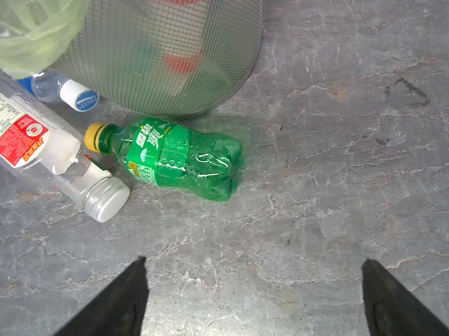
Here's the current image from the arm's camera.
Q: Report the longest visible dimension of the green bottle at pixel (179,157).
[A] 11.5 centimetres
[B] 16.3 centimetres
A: [B]
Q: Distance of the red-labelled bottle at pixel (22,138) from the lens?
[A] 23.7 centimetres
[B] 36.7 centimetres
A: [A]
